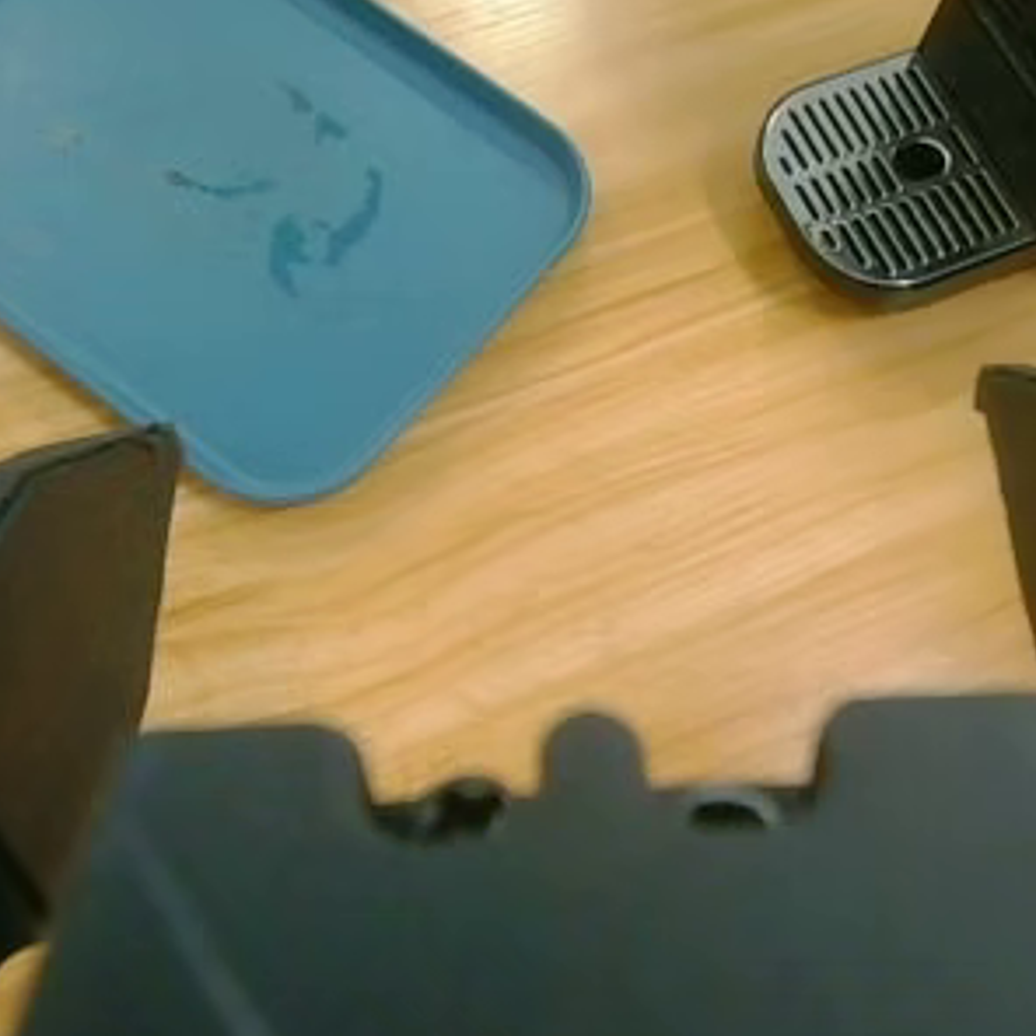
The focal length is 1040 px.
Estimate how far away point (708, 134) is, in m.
0.377
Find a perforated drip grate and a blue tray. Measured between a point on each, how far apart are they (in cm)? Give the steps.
Perforated drip grate: at (883, 190), depth ≈ 34.5 cm
Blue tray: at (162, 141), depth ≈ 35.6 cm
Gap across the image ≈ 24.4 cm
Depth gap = 35.6 − 34.5 = 1.1 cm
Total distance = √(gap across the image² + depth gap²) = √(24.4² + 1.1²) = 24.4 cm
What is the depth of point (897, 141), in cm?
35.1
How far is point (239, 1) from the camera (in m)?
0.378
